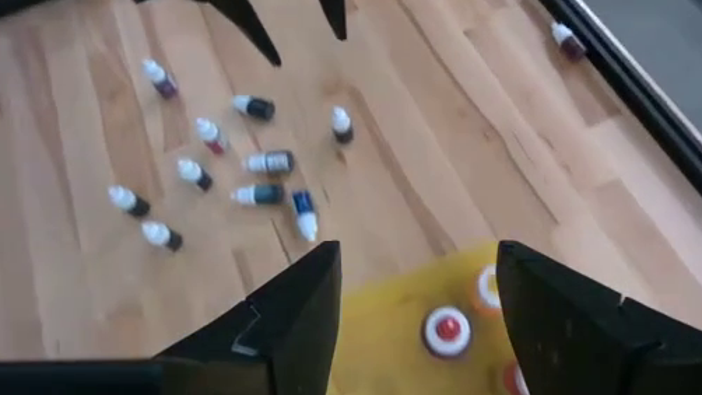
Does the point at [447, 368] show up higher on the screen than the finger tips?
no
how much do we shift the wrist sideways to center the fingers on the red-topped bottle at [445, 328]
26 millimeters right
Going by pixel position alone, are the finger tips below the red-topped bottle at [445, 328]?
no
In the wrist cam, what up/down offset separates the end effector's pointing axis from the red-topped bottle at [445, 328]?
124 millimeters down
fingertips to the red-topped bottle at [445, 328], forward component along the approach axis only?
136 millimeters
